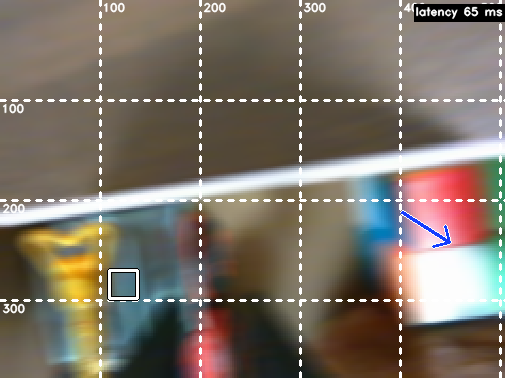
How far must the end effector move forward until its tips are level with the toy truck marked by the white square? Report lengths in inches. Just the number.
0.4

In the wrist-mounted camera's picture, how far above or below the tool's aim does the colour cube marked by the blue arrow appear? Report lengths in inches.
0.4 up

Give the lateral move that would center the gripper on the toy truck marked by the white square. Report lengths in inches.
1.1 to the left

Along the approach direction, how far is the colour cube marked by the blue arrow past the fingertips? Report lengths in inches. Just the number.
0.7

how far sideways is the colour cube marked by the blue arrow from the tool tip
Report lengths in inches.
2.9 to the right

